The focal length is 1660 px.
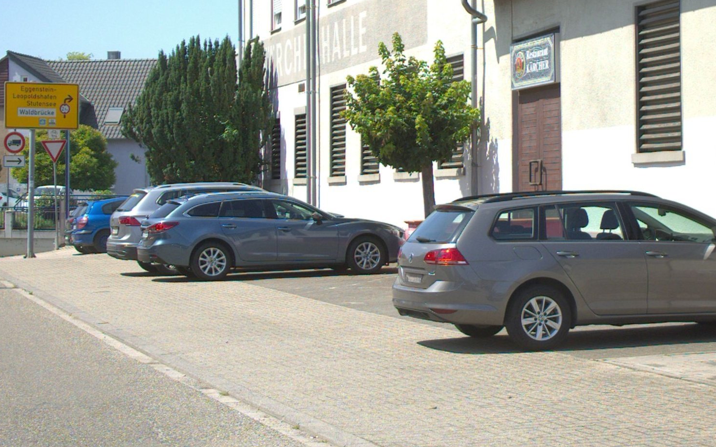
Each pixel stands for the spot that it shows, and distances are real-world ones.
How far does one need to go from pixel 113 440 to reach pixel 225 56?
1261 inches

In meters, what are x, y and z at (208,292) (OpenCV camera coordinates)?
(-2.21, 1.01, 24.65)

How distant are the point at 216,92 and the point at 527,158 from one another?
609 inches

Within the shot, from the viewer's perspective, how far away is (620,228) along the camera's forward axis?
1607 cm

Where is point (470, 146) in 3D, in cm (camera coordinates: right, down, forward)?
(193, -131, 2859)

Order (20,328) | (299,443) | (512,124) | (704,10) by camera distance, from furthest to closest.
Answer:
(512,124) > (704,10) > (20,328) > (299,443)

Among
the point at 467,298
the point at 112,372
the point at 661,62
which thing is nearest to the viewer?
the point at 112,372

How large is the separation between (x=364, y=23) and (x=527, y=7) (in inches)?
365

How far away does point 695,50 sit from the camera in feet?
71.1

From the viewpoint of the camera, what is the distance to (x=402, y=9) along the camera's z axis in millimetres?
33429

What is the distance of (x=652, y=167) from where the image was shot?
2290 centimetres

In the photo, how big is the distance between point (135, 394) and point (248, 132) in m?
28.3

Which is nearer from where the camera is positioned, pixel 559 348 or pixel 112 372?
pixel 112 372

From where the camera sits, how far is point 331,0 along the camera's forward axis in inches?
1514

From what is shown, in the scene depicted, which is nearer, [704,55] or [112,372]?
[112,372]

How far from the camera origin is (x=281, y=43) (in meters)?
43.2

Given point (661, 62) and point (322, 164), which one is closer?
point (661, 62)

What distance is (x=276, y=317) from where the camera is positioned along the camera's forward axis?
19.9m

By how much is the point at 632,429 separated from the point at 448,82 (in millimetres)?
18011

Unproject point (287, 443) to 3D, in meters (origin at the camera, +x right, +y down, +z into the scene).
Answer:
(-0.44, 1.38, 10.48)

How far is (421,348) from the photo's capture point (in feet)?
52.6

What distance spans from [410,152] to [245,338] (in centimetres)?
1127

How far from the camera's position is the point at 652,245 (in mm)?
15927
